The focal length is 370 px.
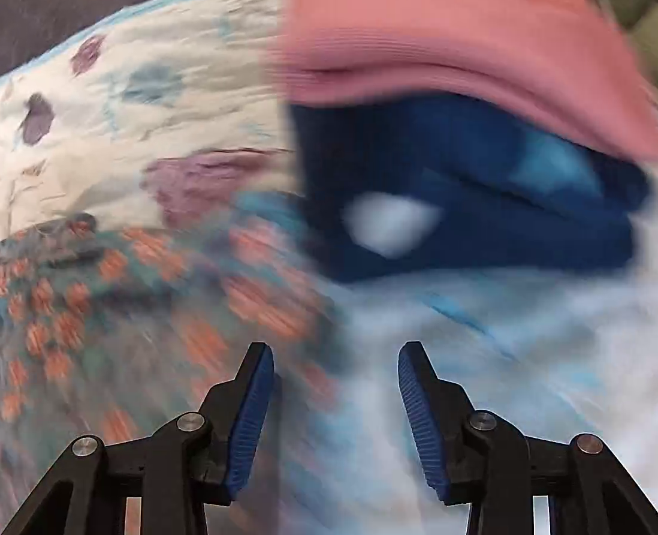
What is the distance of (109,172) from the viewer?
238 millimetres

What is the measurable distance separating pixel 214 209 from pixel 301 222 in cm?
5.3

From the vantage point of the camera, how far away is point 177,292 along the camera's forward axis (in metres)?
0.159

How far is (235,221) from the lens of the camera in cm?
19.6

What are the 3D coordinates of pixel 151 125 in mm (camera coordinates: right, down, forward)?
(-218, -172, 390)

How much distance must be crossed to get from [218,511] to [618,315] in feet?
0.690

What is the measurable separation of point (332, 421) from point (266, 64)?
45.1cm

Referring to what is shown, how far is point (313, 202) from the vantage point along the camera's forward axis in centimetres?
15.2

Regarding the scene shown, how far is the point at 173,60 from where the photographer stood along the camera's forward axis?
449 mm

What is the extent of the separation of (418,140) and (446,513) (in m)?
0.130

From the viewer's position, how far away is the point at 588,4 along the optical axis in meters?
0.128

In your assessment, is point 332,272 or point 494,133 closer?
point 494,133

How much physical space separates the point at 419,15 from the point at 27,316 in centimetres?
24.7

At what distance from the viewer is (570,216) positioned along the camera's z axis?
0.458ft

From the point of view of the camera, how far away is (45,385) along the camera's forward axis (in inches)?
5.65

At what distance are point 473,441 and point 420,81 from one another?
9.8 cm

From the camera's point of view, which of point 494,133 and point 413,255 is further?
point 413,255

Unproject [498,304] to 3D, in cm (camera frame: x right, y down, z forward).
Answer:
(7.7, 1.7, 15.6)

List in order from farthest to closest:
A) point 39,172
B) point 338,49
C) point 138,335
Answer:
point 39,172
point 138,335
point 338,49

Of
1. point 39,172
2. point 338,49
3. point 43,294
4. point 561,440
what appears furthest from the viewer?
point 39,172

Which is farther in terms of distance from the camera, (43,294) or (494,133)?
(43,294)

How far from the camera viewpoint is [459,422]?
0.257ft

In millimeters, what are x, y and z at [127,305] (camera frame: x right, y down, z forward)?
(-97, 19, 158)
